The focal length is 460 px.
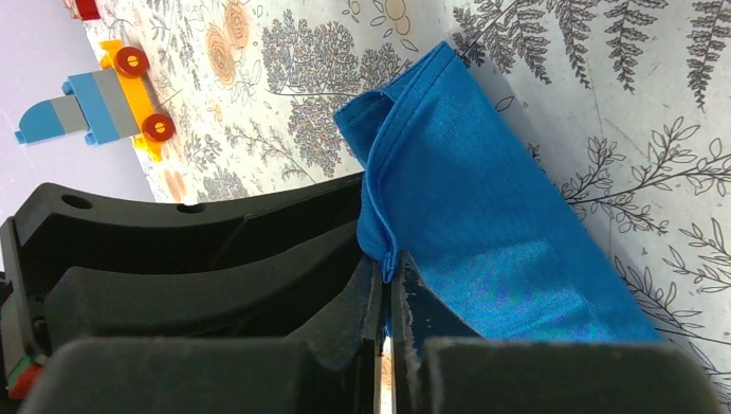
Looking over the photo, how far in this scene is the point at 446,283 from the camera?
0.551ft

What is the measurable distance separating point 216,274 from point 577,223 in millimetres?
112

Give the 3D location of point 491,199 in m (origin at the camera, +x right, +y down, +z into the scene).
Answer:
(0.043, -0.002, 0.154)

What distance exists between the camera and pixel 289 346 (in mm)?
33

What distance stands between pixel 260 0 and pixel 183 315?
0.656ft

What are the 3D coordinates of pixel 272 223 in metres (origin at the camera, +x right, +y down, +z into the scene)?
(-0.032, 0.006, 0.160)

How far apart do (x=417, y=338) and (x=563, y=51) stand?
0.10 m

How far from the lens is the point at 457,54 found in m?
0.17

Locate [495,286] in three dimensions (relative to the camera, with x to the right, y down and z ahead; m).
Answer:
(0.047, 0.029, 0.164)

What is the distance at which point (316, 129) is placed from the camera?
0.848 ft

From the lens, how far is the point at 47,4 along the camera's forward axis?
0.60 m

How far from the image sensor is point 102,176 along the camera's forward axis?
2.123ft

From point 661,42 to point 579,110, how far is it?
0.03m

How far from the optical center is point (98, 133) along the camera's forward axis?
1.409 feet

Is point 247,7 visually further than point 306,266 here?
Yes

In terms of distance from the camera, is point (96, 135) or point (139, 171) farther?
point (139, 171)

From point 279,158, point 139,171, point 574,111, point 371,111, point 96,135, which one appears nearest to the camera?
point 574,111

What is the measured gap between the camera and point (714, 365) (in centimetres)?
13.4

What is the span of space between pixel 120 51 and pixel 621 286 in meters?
0.45

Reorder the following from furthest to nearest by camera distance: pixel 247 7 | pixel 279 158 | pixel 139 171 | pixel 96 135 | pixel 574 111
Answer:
1. pixel 139 171
2. pixel 96 135
3. pixel 279 158
4. pixel 247 7
5. pixel 574 111

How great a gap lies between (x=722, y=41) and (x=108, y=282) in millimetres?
154

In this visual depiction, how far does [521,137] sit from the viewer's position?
15.7 centimetres

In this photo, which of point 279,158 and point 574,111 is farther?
point 279,158
